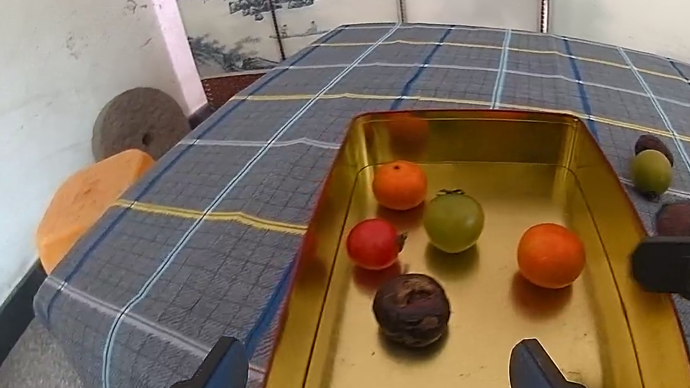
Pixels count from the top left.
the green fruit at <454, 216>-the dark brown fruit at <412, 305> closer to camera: The dark brown fruit.
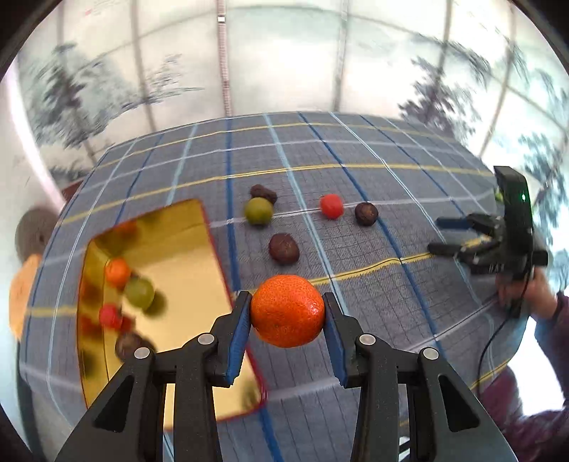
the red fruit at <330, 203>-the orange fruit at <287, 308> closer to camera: The orange fruit.
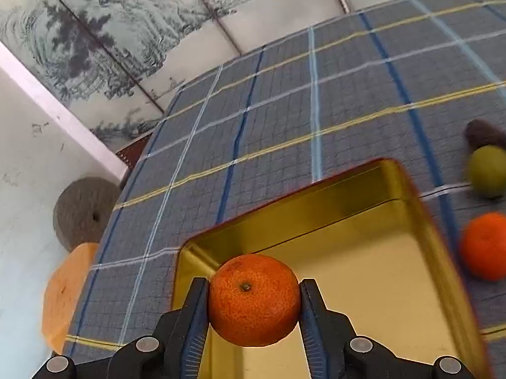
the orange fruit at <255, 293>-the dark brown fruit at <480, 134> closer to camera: The orange fruit.
